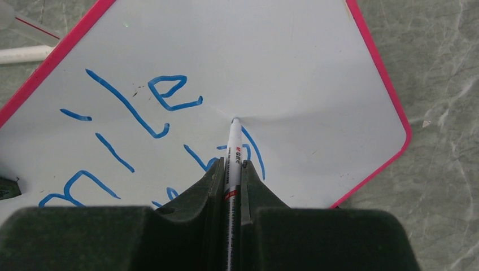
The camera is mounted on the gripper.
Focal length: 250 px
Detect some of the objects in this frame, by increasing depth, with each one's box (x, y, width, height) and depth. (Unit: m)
whiteboard with pink border: [0, 0, 411, 222]; 0.159 m
white plastic tube: [0, 0, 60, 47]; 0.349 m
white plastic tube: [0, 45, 54, 19]; 0.422 m

